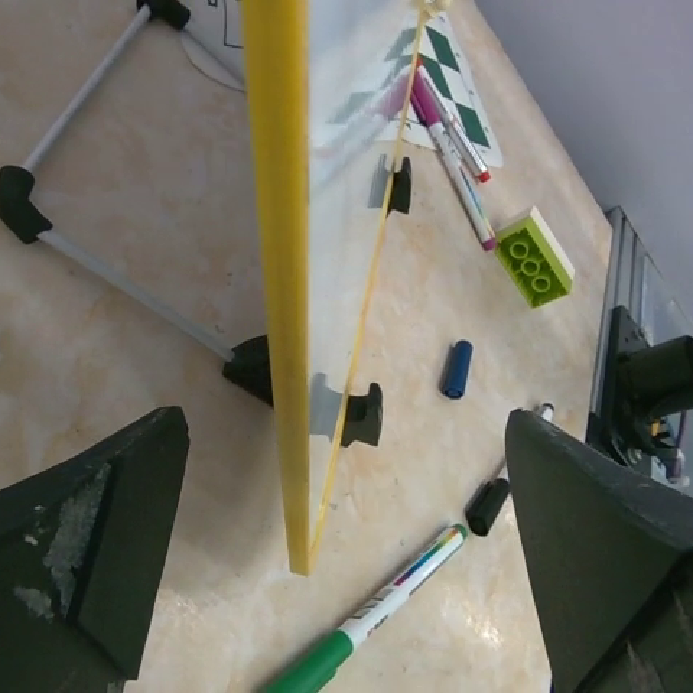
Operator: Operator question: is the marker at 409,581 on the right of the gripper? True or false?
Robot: true
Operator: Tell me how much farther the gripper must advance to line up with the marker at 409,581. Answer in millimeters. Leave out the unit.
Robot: 15
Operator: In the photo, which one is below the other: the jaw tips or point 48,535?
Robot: point 48,535
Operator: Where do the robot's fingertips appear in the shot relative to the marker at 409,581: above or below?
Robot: above
